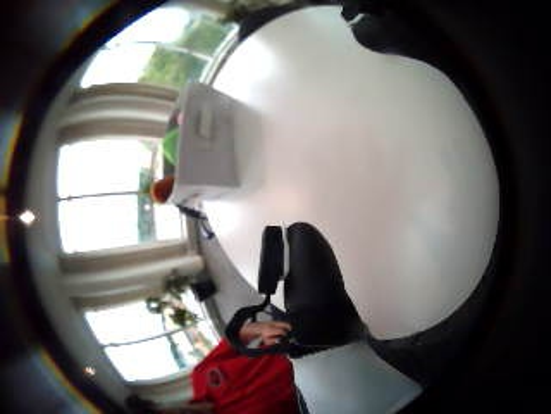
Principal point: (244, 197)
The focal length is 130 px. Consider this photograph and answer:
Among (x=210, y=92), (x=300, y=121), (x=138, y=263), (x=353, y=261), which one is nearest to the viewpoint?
(x=353, y=261)

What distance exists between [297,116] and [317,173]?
110 mm

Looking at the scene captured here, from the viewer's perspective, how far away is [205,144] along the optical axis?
0.272 meters

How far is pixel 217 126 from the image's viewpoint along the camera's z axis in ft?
0.990

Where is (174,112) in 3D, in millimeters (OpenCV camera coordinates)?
(-250, -304, 389)

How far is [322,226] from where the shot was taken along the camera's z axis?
18.1 cm

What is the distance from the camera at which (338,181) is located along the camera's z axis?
0.164 m

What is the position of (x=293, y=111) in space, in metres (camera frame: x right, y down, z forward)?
(0.089, -0.159, 0.208)

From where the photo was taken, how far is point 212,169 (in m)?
0.277

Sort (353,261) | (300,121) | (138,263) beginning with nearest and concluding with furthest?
(353,261) < (300,121) < (138,263)

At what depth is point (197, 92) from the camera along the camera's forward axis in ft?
0.866

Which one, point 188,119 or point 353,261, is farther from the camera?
point 188,119

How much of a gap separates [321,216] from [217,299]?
244.8cm

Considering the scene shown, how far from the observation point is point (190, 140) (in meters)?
0.246

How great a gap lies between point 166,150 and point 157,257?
217.5 centimetres

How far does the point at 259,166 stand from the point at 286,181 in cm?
7.4

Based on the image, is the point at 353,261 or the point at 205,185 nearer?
the point at 353,261

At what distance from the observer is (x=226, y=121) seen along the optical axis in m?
0.324

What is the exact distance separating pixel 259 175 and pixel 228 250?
23.7 cm

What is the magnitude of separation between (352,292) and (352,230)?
0.099 m

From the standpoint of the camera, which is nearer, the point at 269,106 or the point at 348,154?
the point at 348,154

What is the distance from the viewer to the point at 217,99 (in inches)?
12.22

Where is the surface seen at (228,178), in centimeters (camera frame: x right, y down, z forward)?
(-3.8, -4.6, 30.4)
